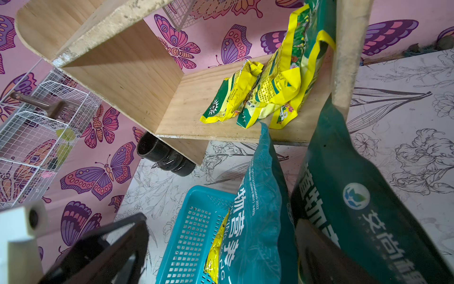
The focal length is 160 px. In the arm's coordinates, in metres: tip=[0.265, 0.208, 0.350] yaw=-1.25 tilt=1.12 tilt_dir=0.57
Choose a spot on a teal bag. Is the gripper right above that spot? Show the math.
Teal bag: at (259, 255)
Where the gripper would land: (258, 239)
Offset right in the picture ≈ 0.002 m
Offset up in the picture ≈ -0.011 m
Picture right, in the arm's axes = (cos(yaw), sin(yaw)) = (cos(-1.25), sin(-1.25)) = (0.315, -0.949)
Picture up, in the arm's axes = (-sin(yaw), cos(yaw)) = (0.949, 0.315)
Move = offset right × picture right + offset up × picture up = 0.002 × (0.315, -0.949) + (-0.011) × (0.949, 0.315) = (-0.010, -0.005) m
New position = tip + move = (0.265, 0.208) + (-0.010, -0.005) = (0.255, 0.203) m
Length of the move = √((-0.010)² + (-0.005)²) = 0.011 m
Lined up (within 0.02 m)? 0.011 < 0.02, so yes
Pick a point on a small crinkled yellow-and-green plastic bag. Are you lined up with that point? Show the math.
Small crinkled yellow-and-green plastic bag: at (227, 104)
Where the gripper would land: (258, 239)
Offset right in the picture ≈ -0.029 m
Offset up in the picture ≈ 0.174 m
Picture right, in the arm's axes = (cos(yaw), sin(yaw)) = (cos(-1.25), sin(-1.25)) = (0.315, -0.949)
Picture up, in the arm's axes = (-sin(yaw), cos(yaw)) = (0.949, 0.315)
Move = offset right × picture right + offset up × picture up = -0.029 × (0.315, -0.949) + 0.174 × (0.949, 0.315) = (0.156, 0.082) m
New position = tip + move = (0.265, 0.208) + (0.156, 0.082) = (0.421, 0.290) m
Length of the move = √(0.156² + 0.082²) = 0.176 m
Lined up (within 0.02 m)? 0.176 ≥ 0.02, so no
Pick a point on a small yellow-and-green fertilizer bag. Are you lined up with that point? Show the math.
Small yellow-and-green fertilizer bag: at (278, 86)
Where the gripper would land: (258, 239)
Offset right in the picture ≈ 0.048 m
Offset up in the picture ≈ 0.136 m
Picture right, in the arm's axes = (cos(yaw), sin(yaw)) = (cos(-1.25), sin(-1.25)) = (0.315, -0.949)
Picture up, in the arm's axes = (-sin(yaw), cos(yaw)) = (0.949, 0.315)
Move = offset right × picture right + offset up × picture up = 0.048 × (0.315, -0.949) + 0.136 × (0.949, 0.315) = (0.144, -0.003) m
New position = tip + move = (0.265, 0.208) + (0.144, -0.003) = (0.409, 0.205) m
Length of the move = √(0.144² + (-0.003)²) = 0.144 m
Lined up (within 0.02 m)? 0.144 ≥ 0.02, so no
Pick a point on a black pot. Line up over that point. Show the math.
Black pot: at (153, 150)
Where the gripper would land: (258, 239)
Offset right in the picture ≈ -0.302 m
Offset up in the picture ≈ 0.212 m
Picture right, in the arm's axes = (cos(yaw), sin(yaw)) = (cos(-1.25), sin(-1.25)) = (0.315, -0.949)
Picture up, in the arm's axes = (-sin(yaw), cos(yaw)) = (0.949, 0.315)
Move = offset right × picture right + offset up × picture up = -0.302 × (0.315, -0.949) + 0.212 × (0.949, 0.315) = (0.106, 0.353) m
New position = tip + move = (0.265, 0.208) + (0.106, 0.353) = (0.371, 0.561) m
Length of the move = √(0.106² + 0.353²) = 0.369 m
Lined up before the move (within 0.02 m)? 0.369 ≥ 0.02, so no
